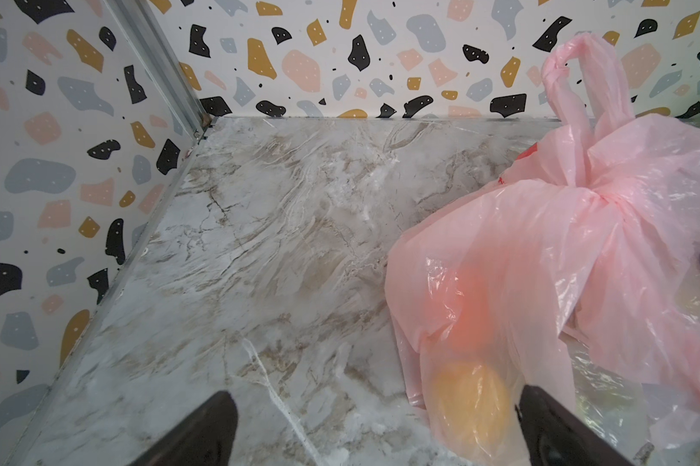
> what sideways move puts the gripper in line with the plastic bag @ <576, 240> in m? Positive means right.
0.104
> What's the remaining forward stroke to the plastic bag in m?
0.072
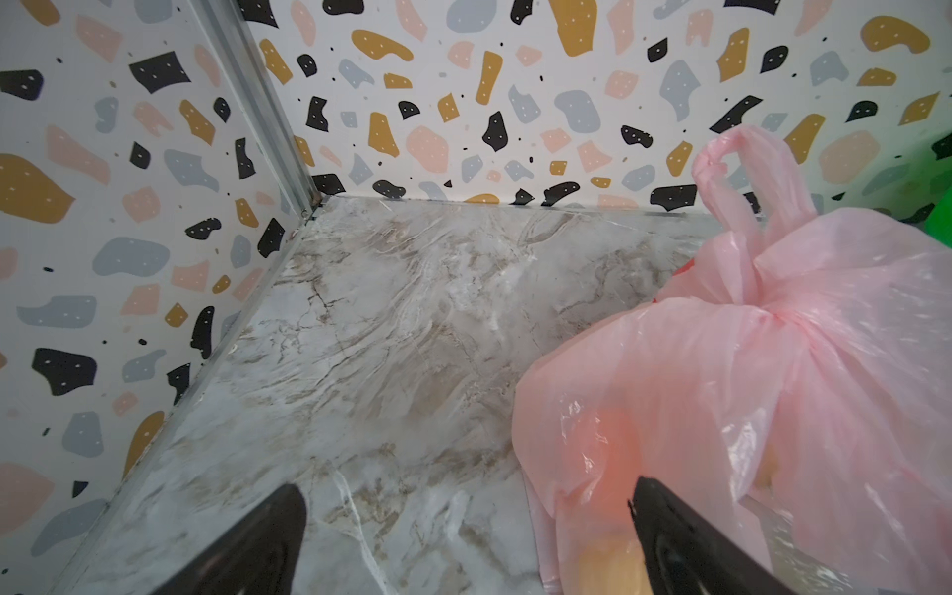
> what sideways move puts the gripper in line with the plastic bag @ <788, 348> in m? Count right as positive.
0.120
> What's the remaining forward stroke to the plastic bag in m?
0.044
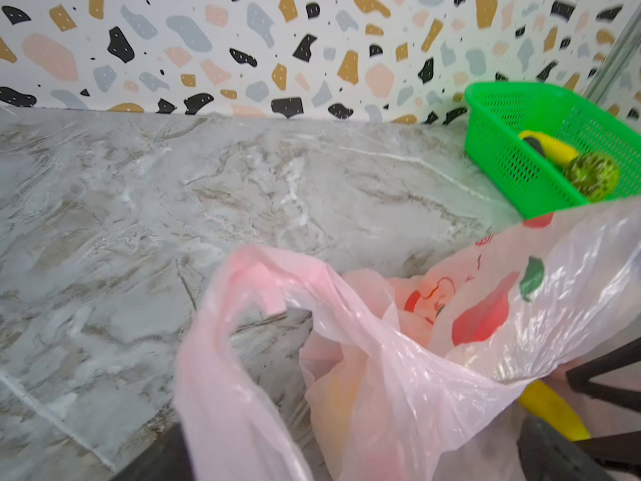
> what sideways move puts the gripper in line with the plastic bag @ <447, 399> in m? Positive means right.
0.041
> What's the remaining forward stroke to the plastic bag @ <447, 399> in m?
0.048
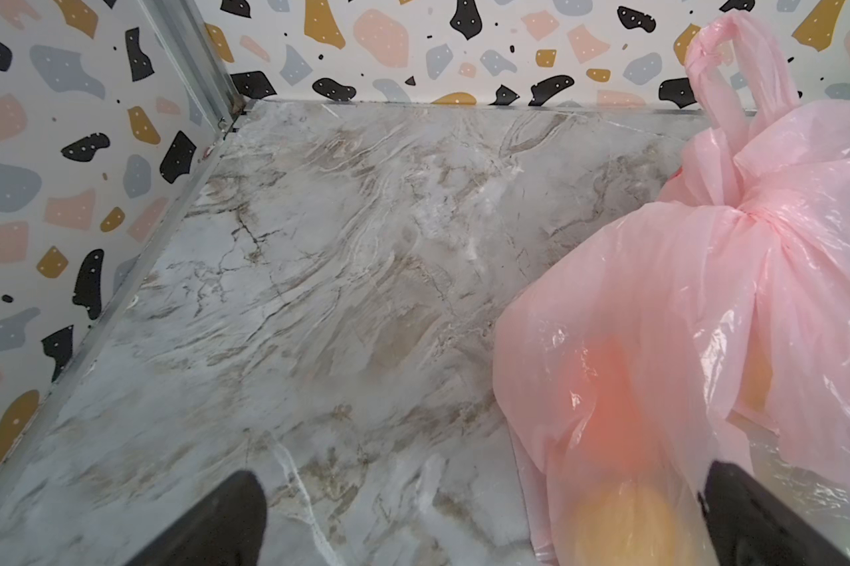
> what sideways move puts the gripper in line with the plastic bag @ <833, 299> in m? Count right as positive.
0.124
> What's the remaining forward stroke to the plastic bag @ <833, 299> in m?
0.071
